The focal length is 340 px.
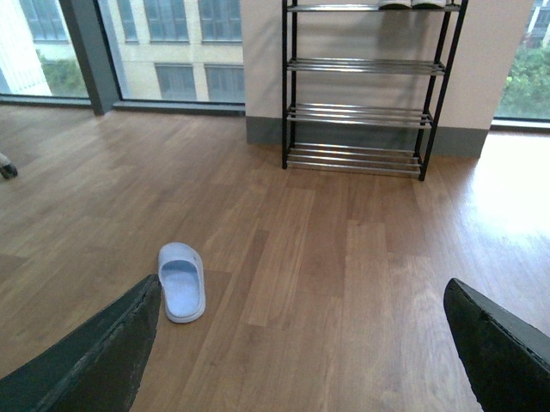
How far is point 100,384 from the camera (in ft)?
0.23

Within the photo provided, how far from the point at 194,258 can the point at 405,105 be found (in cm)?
95.8

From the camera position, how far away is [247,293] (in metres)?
0.77

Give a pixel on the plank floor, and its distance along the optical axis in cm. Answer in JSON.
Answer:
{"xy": [344, 284], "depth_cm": 77.8}

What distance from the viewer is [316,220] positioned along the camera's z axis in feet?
3.25

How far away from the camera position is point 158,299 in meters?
0.10

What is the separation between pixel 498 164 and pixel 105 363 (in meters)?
1.50

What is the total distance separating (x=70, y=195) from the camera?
113.3cm

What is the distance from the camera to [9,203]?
3.596 feet

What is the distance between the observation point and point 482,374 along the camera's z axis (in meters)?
0.08

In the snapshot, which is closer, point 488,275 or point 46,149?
point 488,275

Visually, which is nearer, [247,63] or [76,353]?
[76,353]

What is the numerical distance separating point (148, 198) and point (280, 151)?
569mm

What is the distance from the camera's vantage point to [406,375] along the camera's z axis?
23.52 inches

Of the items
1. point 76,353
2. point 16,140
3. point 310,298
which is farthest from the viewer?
point 16,140

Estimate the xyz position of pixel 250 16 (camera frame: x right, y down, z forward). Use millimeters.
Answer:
(-85, -663, 1164)

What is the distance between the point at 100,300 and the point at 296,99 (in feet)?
3.18

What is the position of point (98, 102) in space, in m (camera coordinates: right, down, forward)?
(-0.933, -0.568, 1.791)
